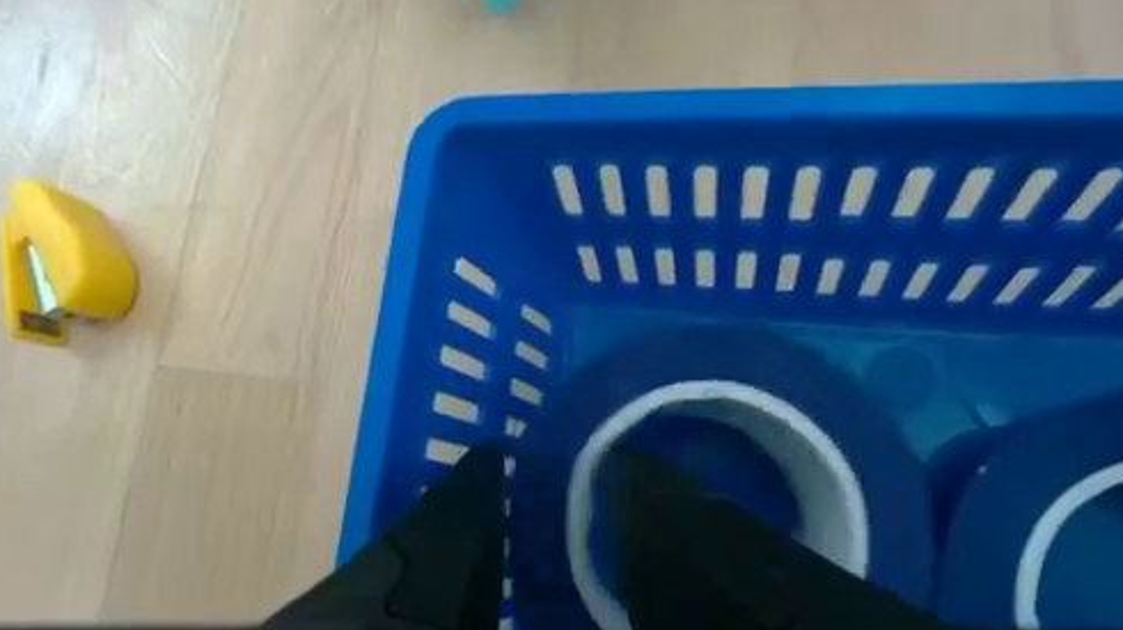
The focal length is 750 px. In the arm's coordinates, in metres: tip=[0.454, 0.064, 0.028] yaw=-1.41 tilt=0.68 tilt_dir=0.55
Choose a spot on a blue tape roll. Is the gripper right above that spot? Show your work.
Blue tape roll: at (1085, 544)
Where the gripper would land: (564, 480)
Offset right in the picture: about 0.076 m
Offset up in the picture: about -0.009 m
Picture right, in the arm's axes = (cos(yaw), sin(yaw)) = (cos(-1.41), sin(-1.41)) = (0.160, -0.987)
Picture up, in the arm's axes = (-sin(yaw), cos(yaw)) = (0.987, 0.160)
Move = offset right * picture right + offset up * picture up = 0.076 * (0.160, -0.987) + (-0.009) * (0.987, 0.160) = (0.003, -0.076) m
Target = tip + move = (0.454, 0.064) + (0.003, -0.076) = (0.457, -0.012) m
Distance to move = sqrt(0.003^2 + (-0.076)^2) = 0.076 m
Lined up (within 0.02 m)? 0.076 >= 0.02, so no
